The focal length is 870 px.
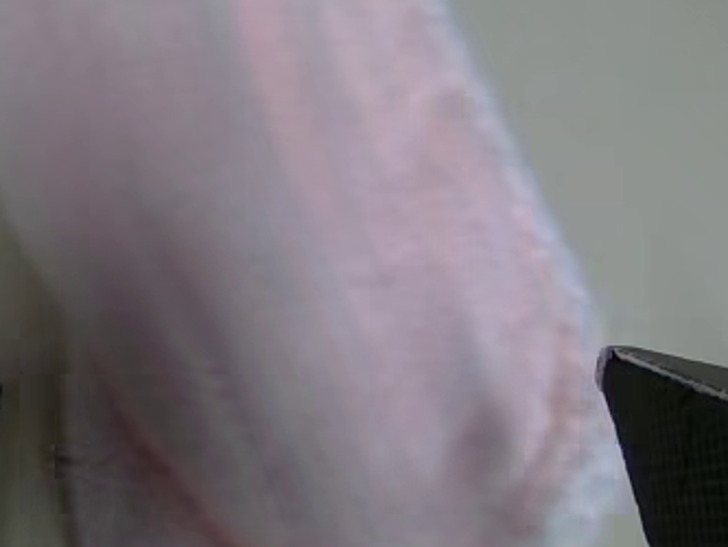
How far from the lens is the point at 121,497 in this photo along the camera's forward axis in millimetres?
99

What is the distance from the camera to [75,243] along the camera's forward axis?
103mm

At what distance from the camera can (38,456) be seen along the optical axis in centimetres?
9.5

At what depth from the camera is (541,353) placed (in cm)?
15.9

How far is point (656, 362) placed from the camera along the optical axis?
98 mm

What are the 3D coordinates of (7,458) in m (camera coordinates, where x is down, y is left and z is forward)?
(0.021, 0.041, 0.093)

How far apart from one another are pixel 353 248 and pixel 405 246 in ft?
0.043

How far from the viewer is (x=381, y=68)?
0.518 ft

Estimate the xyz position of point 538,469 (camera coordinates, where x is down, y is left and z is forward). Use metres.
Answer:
(0.033, -0.029, 0.148)

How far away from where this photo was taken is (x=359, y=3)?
15.9 centimetres

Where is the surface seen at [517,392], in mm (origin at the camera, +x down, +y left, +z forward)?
(20, -25, 150)

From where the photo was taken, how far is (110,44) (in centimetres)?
11.2

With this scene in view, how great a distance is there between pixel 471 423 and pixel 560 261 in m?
0.050

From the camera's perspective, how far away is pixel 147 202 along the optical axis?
4.25 inches

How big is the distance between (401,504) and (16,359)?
0.059 m

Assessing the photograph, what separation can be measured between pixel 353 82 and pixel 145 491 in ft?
0.261
